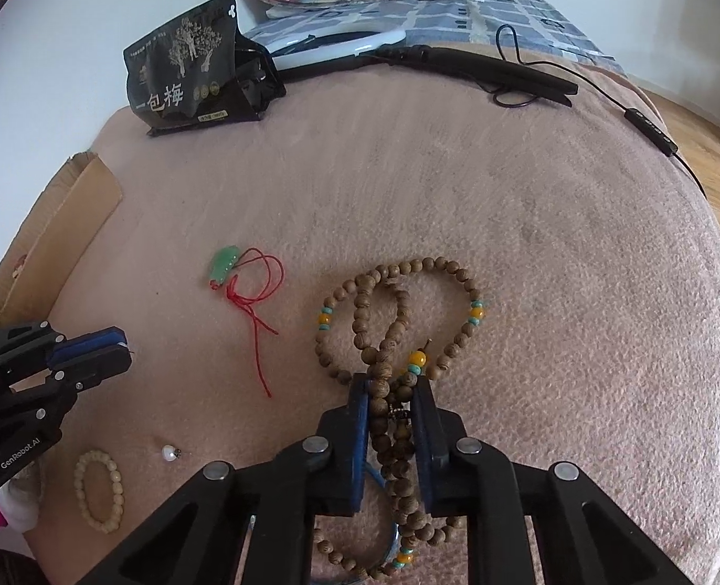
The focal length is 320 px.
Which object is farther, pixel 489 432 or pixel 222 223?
pixel 222 223

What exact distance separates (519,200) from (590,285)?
7.0 cm

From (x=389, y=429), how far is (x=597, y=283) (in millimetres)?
135

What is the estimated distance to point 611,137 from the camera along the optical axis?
203 millimetres

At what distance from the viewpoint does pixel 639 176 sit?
0.175 meters

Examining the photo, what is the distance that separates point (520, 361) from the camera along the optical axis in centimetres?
13.3

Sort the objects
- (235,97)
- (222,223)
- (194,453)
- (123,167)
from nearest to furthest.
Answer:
(194,453) < (222,223) < (235,97) < (123,167)

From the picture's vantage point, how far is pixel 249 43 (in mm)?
243

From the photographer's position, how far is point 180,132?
34.1cm

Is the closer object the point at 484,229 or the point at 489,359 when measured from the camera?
the point at 489,359

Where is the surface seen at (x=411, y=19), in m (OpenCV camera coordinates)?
(0.097, -0.588, 0.505)

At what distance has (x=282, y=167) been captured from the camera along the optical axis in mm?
238

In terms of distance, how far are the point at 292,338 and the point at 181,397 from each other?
0.076 m

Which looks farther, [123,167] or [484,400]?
[123,167]

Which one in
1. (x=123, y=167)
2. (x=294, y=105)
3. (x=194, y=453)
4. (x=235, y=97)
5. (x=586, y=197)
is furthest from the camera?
(x=123, y=167)

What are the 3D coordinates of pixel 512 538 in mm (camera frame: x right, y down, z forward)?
(28, 47, 43)

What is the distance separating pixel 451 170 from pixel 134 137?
51.3cm

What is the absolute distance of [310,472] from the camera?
0.070 meters

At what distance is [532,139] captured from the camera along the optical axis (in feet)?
0.689

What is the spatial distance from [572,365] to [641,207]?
0.472 ft

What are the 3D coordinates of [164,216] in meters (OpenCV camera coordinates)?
(-0.173, -0.067, 0.242)

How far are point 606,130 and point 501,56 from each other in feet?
0.562

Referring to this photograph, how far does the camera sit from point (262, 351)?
160 mm
